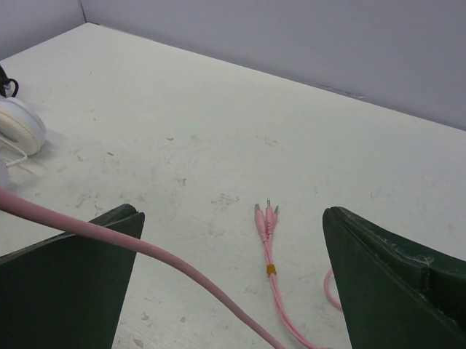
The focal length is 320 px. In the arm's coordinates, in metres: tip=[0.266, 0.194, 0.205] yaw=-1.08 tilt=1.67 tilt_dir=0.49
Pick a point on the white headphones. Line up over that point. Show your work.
White headphones: at (7, 120)
Where the gripper would land: below the picture
Error right in the picture: about -0.292 m
Error up in the picture: about 0.249 m
Picture right, in the arm's axes = (cos(yaw), sin(yaw)) = (cos(-1.08), sin(-1.08)) = (0.471, -0.882)
Picture up, in the arm's axes = (-sin(yaw), cos(yaw)) = (0.882, 0.471)
Move = error right * picture right + error up * picture up = -0.292 * (0.471, -0.882) + 0.249 * (0.882, 0.471) = (0.082, 0.375) m
New position = tip + move = (0.266, 0.194) + (0.082, 0.375) = (0.348, 0.569) m
Distance to move = sqrt(0.082^2 + 0.375^2) = 0.384 m
Lined up before the move (within 0.02 m)? 0.384 >= 0.02, so no
